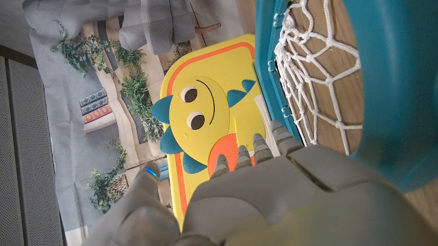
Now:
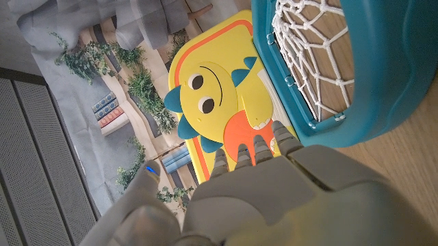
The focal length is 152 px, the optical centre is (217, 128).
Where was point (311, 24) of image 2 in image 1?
[315, 58]
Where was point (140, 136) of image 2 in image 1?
[124, 139]
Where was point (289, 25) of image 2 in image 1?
[292, 55]
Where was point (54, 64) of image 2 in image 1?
[49, 50]
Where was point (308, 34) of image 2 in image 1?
[310, 67]
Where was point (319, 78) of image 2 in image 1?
[318, 116]
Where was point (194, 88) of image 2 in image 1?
[186, 101]
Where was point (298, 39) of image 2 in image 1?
[299, 71]
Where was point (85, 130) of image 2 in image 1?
[66, 123]
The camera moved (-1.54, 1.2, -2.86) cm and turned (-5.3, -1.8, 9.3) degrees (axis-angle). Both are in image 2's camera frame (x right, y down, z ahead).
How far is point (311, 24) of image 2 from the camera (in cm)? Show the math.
In image 1: (315, 58)
Lens distortion: small, but non-square pixels can throw off triangulation
Depth: about 20.6 cm
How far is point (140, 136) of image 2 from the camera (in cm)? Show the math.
In image 1: (124, 139)
Lens distortion: small
With the camera's turn undone = (124, 139) rotated by (5.3, 1.8, -9.3) degrees = (133, 139)
Disparity in x = 133 - 140 = -7 px, too small to triangulate
Depth: about 66.8 cm
